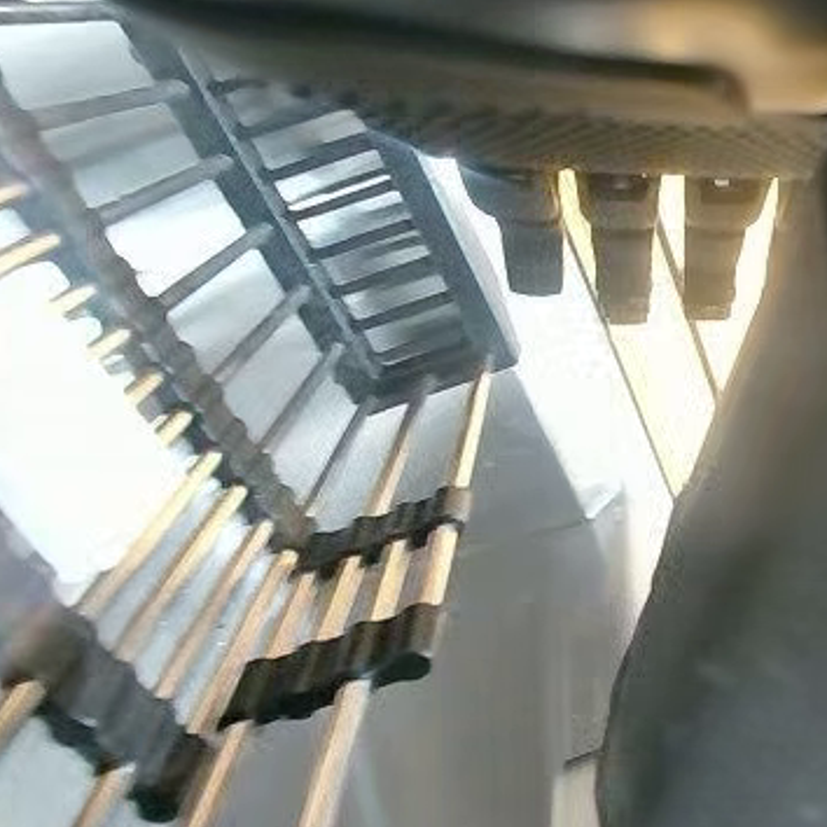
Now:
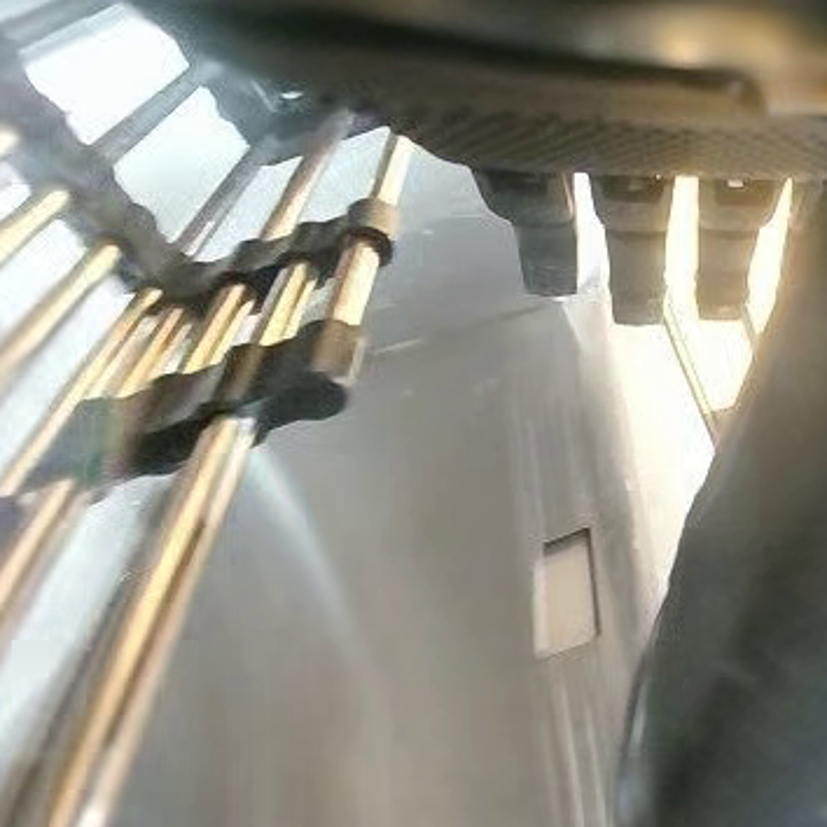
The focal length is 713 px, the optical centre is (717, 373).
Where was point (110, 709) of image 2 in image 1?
out of view
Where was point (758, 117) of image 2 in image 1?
on the gripper
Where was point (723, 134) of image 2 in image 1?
on the gripper
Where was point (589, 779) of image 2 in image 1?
out of view
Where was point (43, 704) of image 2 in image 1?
out of view
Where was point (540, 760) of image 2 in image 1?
out of view
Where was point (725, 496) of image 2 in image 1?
on the gripper
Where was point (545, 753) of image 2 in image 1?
out of view
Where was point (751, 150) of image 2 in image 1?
on the gripper
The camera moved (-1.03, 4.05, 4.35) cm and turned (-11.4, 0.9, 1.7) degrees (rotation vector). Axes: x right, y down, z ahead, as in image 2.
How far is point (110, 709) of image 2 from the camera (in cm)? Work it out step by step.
In image 1: out of view, so can't triangulate
Depth ≈ 9.0 cm
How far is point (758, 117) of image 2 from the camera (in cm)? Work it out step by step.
In image 1: it moves with the camera, so can't triangulate
Depth ≈ 6.2 cm
